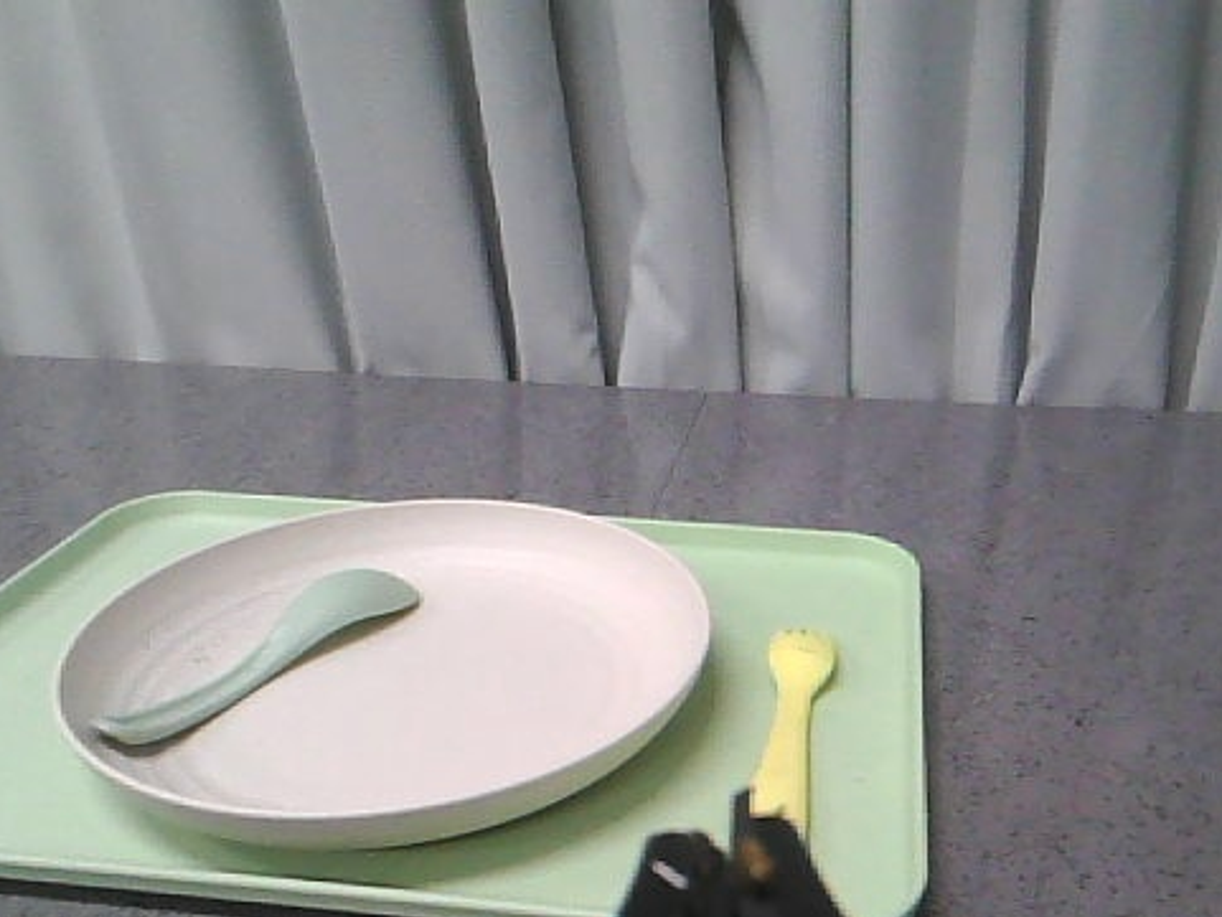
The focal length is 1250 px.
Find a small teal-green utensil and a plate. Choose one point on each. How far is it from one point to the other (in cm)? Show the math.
Small teal-green utensil: pixel (344, 598), depth ≈ 49.1 cm
Plate: pixel (552, 641), depth ≈ 49.1 cm
Offset across the image ≈ 8.3 cm
Depth offset = 49.1 − 49.1 = 0.0 cm
Straight-line distance = √(offset across the image² + depth offset²) = √(8.3² + 0.0²) = 8.3 cm
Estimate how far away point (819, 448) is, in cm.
70.1
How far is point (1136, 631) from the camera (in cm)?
51.1
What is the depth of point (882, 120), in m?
0.70
